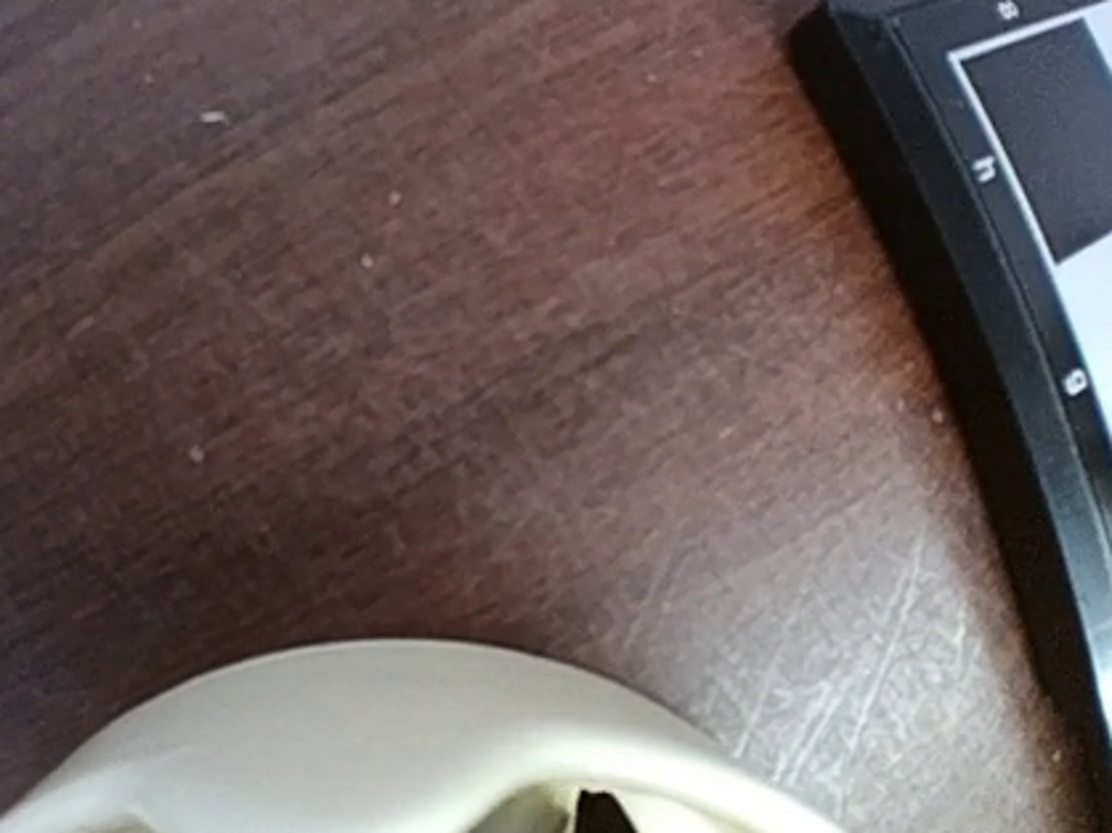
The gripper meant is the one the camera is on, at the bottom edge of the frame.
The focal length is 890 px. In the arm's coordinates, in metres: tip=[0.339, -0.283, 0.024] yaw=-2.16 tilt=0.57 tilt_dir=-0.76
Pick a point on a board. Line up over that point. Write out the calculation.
Board: at (1065, 115)
Where the gripper would land: (483, 816)
Error right in the picture ≈ 0.085 m
Error up in the picture ≈ 0.092 m
Picture right, in the arm's axes = (cos(yaw), sin(yaw)) = (cos(-2.16), sin(-2.16)) = (-0.556, -0.831)
Picture up, in the arm's axes = (-sin(yaw), cos(yaw)) = (0.831, -0.556)
Move = error right × picture right + error up × picture up = 0.085 × (-0.556, -0.831) + 0.092 × (0.831, -0.556) = (0.029, -0.122) m
New position = tip + move = (0.339, -0.283) + (0.029, -0.122) = (0.368, -0.405) m
Distance to move = √(0.029² + (-0.122)²) = 0.125 m
Lined up before moving (within 0.02 m)? 0.125 ≥ 0.02, so no
